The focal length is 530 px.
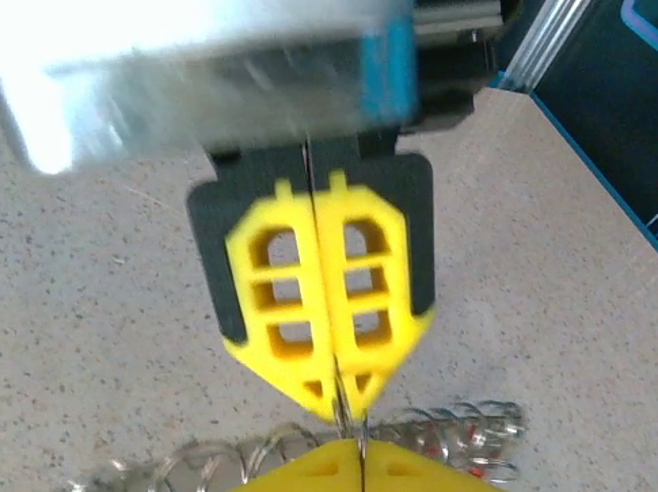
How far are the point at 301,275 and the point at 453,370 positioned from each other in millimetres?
286

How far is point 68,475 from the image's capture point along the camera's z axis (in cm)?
25.8

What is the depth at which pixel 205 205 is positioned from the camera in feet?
0.369

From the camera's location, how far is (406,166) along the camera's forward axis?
0.112 m

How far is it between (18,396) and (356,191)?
25.0cm

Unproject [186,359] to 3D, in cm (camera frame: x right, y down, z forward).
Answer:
(-8.5, 6.9, 32.0)

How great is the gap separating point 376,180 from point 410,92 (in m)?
0.058

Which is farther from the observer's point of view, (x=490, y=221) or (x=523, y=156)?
(x=523, y=156)

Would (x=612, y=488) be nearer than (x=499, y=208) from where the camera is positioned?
Yes

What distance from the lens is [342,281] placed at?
12.0 cm

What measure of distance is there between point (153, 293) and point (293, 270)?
0.252m

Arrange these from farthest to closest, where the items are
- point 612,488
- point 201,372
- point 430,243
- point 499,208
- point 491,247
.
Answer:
point 499,208
point 491,247
point 612,488
point 201,372
point 430,243

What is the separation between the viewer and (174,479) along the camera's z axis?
0.887ft

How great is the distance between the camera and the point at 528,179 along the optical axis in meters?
0.606

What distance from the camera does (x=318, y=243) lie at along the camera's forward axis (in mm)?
117

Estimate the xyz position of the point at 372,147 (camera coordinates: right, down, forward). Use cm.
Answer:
(0.9, -2.0, 11.1)

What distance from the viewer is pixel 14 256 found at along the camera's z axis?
1.098 ft

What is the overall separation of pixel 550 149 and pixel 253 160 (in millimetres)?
653

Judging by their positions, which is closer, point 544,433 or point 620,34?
point 544,433

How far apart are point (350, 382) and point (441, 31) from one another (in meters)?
0.084

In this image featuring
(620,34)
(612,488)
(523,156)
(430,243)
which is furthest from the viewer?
(620,34)

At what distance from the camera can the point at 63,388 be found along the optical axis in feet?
0.941

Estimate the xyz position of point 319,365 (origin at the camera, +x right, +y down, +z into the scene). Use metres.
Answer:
(-0.002, 0.029, 0.127)
